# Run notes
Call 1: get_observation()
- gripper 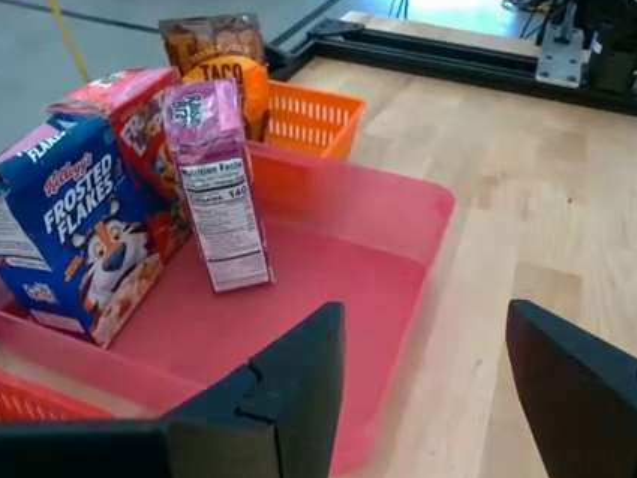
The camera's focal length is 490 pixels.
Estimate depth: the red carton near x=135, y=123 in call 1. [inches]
Estimated at 11.5 inches.
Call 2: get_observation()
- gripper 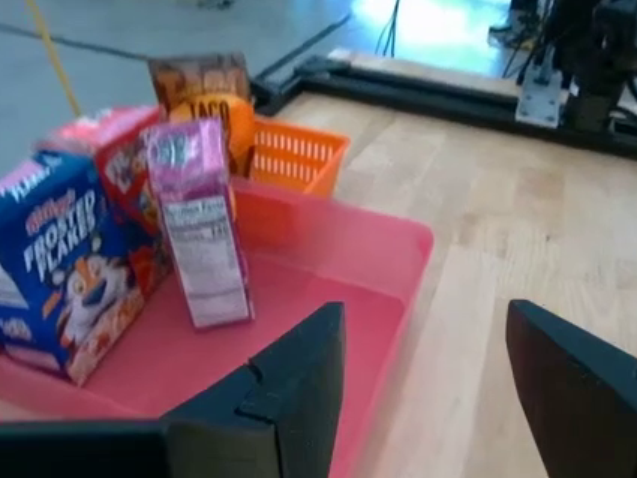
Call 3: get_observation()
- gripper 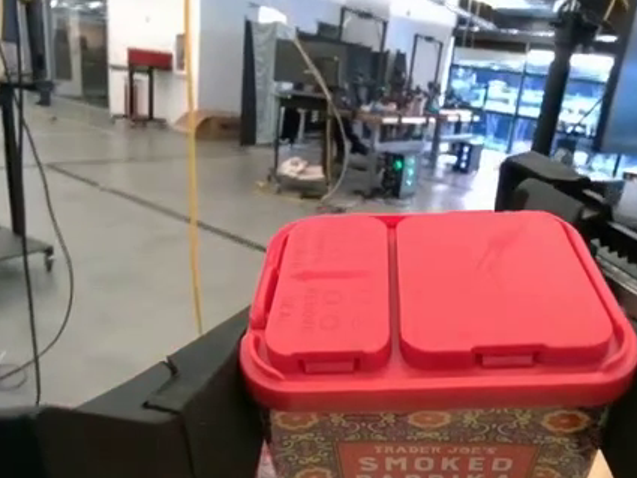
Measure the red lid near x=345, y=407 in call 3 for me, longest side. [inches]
It's 2.5 inches long.
